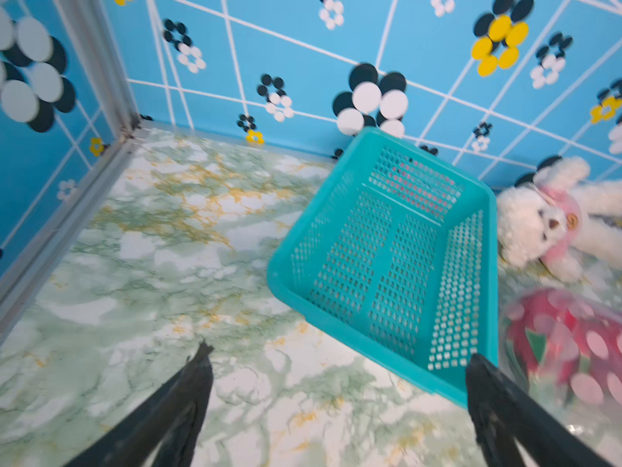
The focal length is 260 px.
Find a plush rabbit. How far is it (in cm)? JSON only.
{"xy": [546, 222], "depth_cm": 47.8}
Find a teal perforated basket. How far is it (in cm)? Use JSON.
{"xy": [383, 265], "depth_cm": 44.6}
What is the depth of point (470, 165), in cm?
60.8
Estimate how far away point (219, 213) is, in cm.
43.0
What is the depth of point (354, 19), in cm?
40.8
